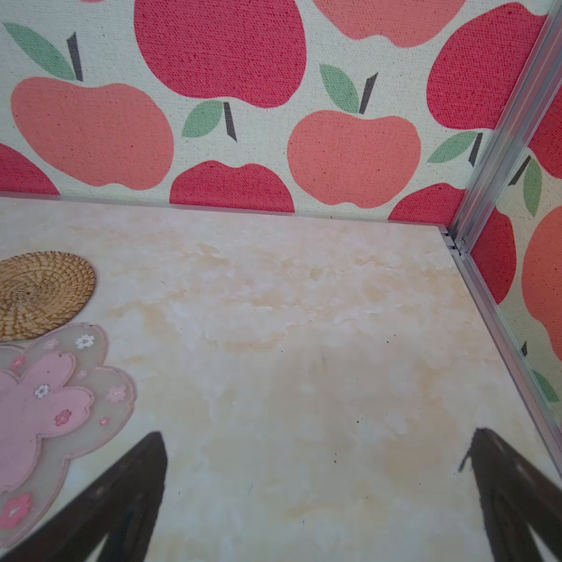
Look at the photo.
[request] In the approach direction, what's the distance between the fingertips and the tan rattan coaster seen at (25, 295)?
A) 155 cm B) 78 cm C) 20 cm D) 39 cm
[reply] C) 20 cm
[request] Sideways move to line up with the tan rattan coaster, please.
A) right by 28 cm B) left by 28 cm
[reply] B) left by 28 cm
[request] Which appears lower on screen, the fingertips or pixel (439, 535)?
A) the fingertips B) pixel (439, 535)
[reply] B) pixel (439, 535)
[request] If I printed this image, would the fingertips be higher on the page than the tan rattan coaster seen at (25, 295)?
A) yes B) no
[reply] B) no
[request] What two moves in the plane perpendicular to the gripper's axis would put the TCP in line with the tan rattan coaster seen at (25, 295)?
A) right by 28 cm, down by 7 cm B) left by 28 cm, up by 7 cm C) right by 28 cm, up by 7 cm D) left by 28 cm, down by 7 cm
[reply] D) left by 28 cm, down by 7 cm
